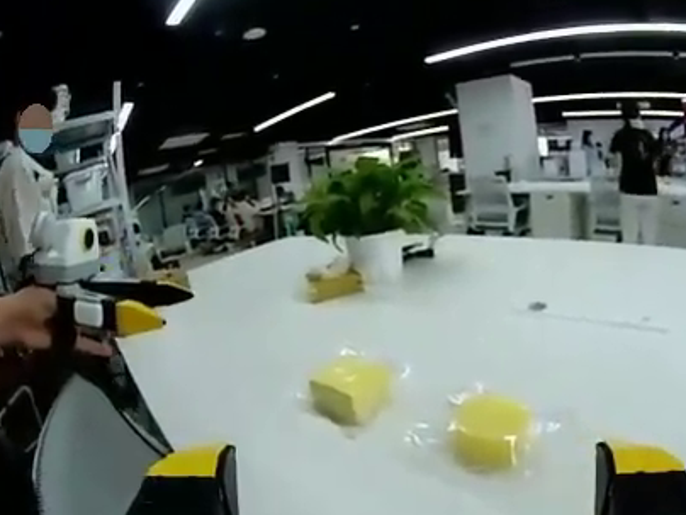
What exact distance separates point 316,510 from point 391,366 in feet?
0.878

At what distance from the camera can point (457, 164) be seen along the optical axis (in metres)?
5.289

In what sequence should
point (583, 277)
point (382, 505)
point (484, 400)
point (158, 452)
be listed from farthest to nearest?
point (583, 277) → point (158, 452) → point (484, 400) → point (382, 505)

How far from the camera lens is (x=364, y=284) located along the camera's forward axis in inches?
35.88

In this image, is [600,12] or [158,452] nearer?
[158,452]

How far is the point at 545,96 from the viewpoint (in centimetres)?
491.4

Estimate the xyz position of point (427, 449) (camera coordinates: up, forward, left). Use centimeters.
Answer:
(-19.7, 32.3, -8.0)

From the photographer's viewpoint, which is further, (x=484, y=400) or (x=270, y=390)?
(x=270, y=390)

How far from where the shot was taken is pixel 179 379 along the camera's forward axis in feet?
1.920

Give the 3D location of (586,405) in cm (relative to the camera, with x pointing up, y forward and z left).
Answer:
(-16.5, 30.8, -26.8)

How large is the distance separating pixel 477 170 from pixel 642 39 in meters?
3.284

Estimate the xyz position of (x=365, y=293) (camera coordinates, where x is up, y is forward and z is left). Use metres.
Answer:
(-0.085, 0.857, -0.055)

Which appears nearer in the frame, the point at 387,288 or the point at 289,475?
the point at 289,475

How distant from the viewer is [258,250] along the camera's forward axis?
187.6 cm

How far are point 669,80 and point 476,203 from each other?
450.8 centimetres

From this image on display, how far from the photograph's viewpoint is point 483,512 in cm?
22.6

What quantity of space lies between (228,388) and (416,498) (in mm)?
365

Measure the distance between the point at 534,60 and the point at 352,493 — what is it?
19.111 feet

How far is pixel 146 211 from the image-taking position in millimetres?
5241

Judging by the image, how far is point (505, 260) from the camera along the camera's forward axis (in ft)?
2.985

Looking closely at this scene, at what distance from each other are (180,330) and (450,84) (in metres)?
5.561

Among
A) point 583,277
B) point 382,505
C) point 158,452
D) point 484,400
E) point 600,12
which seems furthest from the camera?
point 600,12

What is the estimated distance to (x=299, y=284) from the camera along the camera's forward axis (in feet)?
3.459
